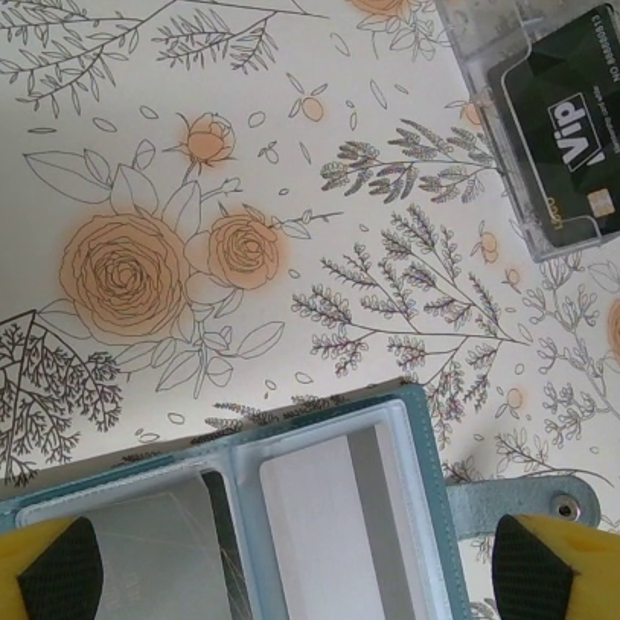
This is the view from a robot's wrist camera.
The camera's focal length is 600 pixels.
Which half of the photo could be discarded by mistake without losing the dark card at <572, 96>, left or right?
left
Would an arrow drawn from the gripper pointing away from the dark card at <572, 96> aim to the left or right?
left
